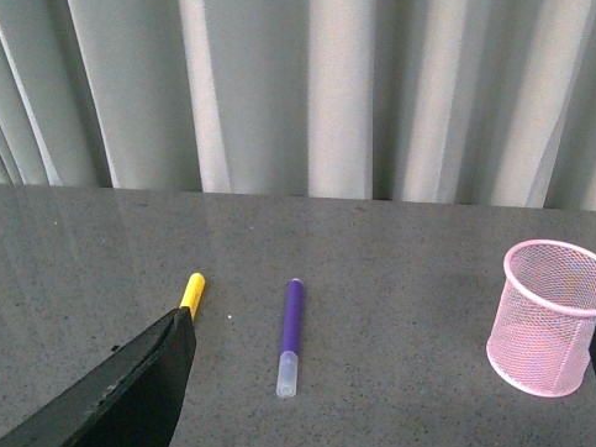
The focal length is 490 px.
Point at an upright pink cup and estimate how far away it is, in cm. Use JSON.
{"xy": [555, 319], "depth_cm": 34.7}
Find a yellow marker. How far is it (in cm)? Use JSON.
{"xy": [193, 293], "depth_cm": 47.1}
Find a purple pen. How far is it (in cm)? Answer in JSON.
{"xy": [290, 337], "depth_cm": 42.9}
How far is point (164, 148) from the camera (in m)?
0.667
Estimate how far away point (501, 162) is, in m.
0.654
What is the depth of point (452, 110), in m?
0.598
